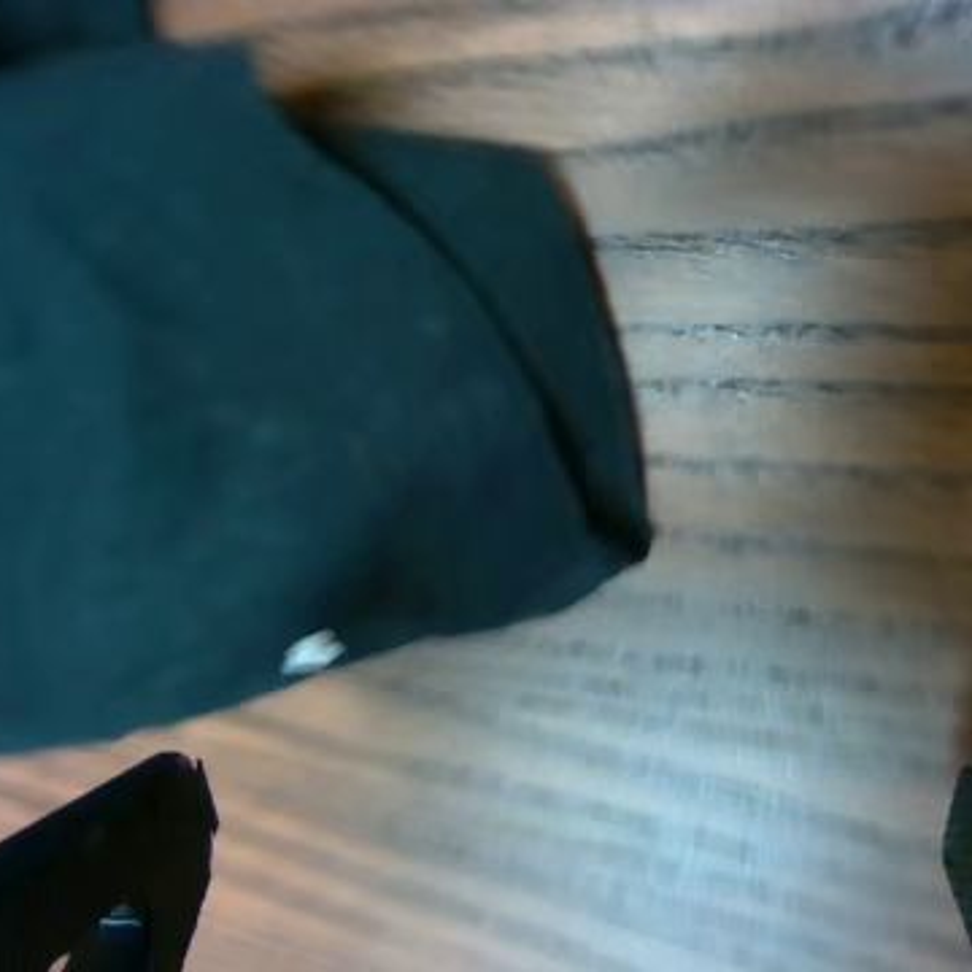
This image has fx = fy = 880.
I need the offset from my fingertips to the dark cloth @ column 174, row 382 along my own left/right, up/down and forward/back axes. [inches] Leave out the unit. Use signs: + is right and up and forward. -2, 1, 1
